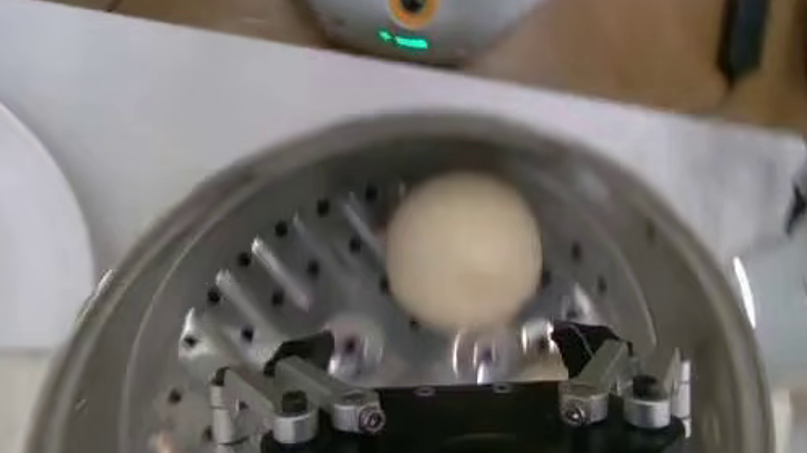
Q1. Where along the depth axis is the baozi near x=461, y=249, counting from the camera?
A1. about 234 millimeters

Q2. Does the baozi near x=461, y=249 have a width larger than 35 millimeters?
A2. yes

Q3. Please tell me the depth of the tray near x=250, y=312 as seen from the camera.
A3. about 263 millimeters

